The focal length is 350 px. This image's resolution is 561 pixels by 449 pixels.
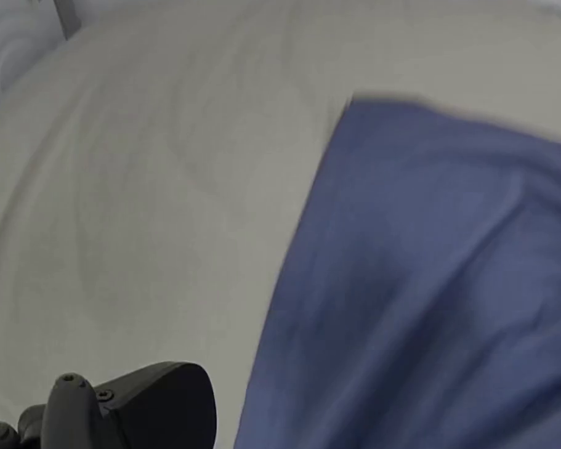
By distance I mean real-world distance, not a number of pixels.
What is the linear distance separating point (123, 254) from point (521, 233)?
397 millimetres

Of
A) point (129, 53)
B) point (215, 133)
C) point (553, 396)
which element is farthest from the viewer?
point (129, 53)

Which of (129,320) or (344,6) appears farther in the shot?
(344,6)

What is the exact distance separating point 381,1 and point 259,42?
0.356 meters

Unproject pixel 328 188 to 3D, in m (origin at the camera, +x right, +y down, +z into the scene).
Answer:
(0.048, -0.036, 0.349)

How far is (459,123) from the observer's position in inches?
14.42

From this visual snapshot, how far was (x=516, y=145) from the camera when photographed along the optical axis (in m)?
0.332

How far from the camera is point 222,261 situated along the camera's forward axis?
32.6cm

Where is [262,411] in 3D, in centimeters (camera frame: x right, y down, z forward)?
(-2.2, 13.5, 24.0)

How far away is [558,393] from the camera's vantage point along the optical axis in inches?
7.25

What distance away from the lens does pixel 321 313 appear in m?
0.275

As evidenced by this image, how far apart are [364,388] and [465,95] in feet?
1.319

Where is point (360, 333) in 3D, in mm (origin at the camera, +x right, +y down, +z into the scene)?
(57, 85, 257)

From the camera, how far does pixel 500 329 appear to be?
9.05 inches

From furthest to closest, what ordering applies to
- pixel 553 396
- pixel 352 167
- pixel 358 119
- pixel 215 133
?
1. pixel 215 133
2. pixel 358 119
3. pixel 352 167
4. pixel 553 396

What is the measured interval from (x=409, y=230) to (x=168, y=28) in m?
0.767

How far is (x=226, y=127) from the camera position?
44.4 cm

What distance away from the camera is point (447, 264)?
0.271 metres

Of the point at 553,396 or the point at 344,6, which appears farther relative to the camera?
the point at 344,6

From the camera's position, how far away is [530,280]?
24.4 centimetres

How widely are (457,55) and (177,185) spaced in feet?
1.581

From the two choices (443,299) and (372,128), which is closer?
(443,299)

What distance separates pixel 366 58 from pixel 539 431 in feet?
1.777
